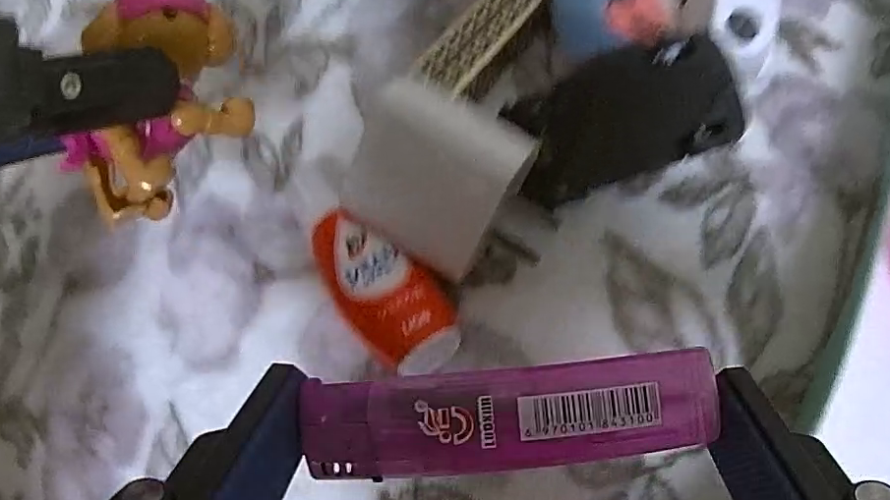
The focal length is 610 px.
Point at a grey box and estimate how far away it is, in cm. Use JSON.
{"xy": [438, 180], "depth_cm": 15.4}
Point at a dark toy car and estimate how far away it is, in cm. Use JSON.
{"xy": [634, 116], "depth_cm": 16.0}
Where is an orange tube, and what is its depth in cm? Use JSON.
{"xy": [384, 293], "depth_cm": 15.7}
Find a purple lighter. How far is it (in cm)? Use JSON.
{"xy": [511, 425], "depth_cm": 10.2}
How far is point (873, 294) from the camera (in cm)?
15.2
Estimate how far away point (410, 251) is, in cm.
16.4
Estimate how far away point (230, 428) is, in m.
0.088
